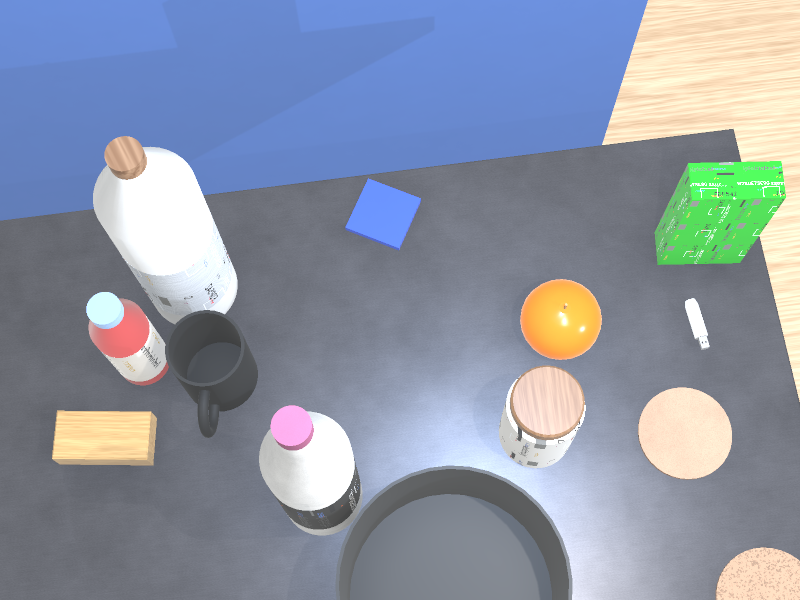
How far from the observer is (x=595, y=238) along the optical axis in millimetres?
1247

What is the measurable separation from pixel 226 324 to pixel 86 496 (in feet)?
0.713

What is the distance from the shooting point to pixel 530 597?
1.129 m

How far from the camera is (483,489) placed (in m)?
1.117

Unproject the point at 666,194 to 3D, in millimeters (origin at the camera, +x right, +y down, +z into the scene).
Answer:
(276, -109, 1262)

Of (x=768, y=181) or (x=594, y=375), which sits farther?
(x=594, y=375)

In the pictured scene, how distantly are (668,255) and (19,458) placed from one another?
668mm

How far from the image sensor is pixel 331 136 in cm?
185.8

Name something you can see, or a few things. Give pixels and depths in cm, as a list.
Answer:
- box [719,211]: 110.6 cm
- bottle [311,470]: 94.7 cm

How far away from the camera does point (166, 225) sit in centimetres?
99.8

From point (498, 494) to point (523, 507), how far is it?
30 mm

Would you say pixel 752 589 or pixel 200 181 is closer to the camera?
pixel 752 589

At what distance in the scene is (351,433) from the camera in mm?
1186

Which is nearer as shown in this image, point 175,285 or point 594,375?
point 175,285

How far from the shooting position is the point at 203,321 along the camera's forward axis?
114.7 centimetres

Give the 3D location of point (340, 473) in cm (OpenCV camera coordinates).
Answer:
(-4.8, 13.9, 97.5)

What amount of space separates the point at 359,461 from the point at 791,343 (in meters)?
1.262

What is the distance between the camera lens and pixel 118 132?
1759 millimetres
